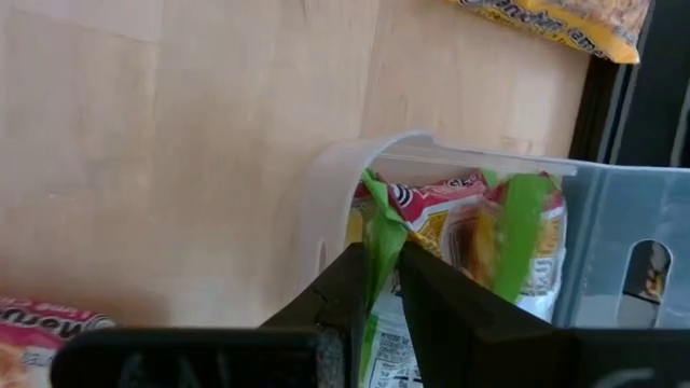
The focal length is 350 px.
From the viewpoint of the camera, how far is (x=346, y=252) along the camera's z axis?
0.096 metres

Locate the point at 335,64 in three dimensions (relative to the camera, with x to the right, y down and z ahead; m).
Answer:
(-0.005, -0.064, 0.168)

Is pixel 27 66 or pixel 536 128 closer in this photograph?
pixel 27 66

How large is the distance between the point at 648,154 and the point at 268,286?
268 millimetres

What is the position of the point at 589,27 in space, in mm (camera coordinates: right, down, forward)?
(132, -92, 188)

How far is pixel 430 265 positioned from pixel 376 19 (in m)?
0.136

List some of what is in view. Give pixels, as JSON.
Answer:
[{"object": "clear tub", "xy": [325, 205]}, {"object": "green-edged packet", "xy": [380, 231]}]

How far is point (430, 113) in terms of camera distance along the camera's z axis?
193mm

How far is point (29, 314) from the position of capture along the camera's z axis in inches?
4.98

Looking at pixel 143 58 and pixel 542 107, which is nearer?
pixel 143 58

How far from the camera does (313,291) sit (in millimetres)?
71

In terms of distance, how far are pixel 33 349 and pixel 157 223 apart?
0.058 meters

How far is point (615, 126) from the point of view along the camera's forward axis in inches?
8.85

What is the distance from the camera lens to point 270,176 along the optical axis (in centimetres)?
16.6

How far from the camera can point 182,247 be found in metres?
0.157

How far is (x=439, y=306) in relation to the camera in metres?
0.071

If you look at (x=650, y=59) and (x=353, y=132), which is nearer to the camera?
(x=353, y=132)

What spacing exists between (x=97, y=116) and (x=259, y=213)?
0.076m
